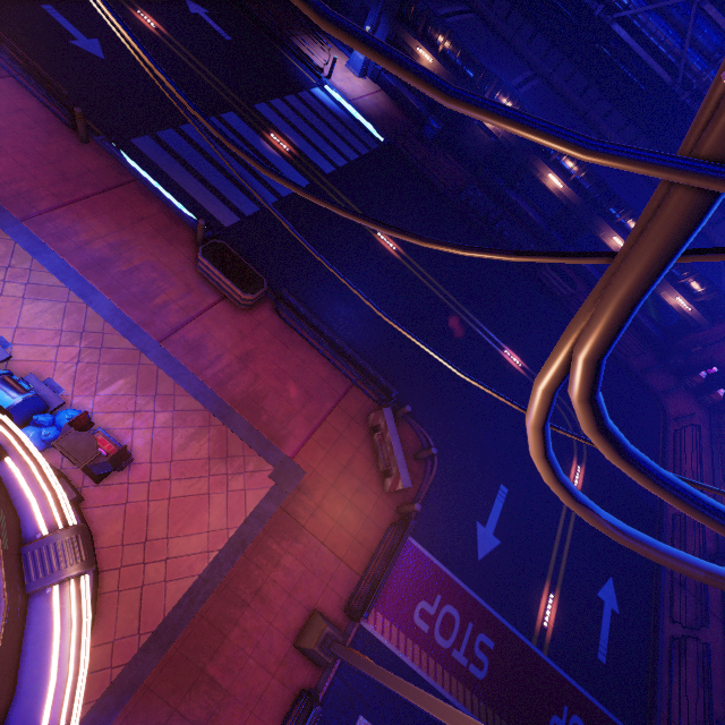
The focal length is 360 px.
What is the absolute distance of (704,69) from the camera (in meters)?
14.4

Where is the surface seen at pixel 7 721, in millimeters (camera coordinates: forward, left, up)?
(3533, 3461, -3495)

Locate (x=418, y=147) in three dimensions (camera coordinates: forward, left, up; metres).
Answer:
(21.17, -3.28, 12.54)

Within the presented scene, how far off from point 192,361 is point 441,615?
10.3 metres

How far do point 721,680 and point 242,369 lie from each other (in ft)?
69.8

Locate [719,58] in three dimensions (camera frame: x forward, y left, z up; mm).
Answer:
(14484, -14281, 12153)

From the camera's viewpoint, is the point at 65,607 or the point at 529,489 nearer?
the point at 65,607

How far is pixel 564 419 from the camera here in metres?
16.8

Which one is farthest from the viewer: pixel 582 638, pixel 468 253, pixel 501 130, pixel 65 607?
pixel 501 130

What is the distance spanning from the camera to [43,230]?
10.2 metres

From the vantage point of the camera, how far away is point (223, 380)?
10594mm

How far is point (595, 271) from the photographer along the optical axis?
74.1 feet

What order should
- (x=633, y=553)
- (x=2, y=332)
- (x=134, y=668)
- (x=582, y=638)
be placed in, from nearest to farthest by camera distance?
(x=134, y=668), (x=2, y=332), (x=582, y=638), (x=633, y=553)

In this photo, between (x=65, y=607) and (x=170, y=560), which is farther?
(x=170, y=560)

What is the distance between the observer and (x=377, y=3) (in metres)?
19.6

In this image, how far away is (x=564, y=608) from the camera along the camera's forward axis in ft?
41.0

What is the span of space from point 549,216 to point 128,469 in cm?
2485

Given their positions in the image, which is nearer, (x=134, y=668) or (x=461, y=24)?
(x=134, y=668)

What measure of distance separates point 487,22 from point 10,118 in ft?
67.0

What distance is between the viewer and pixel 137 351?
32.5 feet

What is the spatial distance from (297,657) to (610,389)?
1919 cm

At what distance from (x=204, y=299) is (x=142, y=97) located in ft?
30.8

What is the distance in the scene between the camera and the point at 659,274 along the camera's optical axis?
190cm
